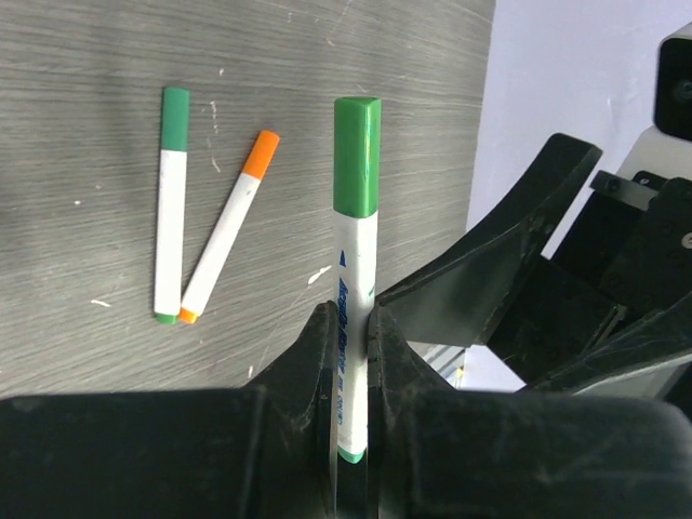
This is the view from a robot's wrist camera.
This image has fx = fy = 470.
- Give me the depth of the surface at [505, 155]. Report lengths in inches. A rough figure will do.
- about 22 inches
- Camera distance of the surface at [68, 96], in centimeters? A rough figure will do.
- about 20 centimeters
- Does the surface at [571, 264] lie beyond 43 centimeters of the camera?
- no
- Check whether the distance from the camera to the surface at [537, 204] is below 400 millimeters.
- yes
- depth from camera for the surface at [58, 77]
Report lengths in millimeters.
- about 196 millimeters
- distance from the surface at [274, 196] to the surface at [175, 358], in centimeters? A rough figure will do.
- about 12 centimeters
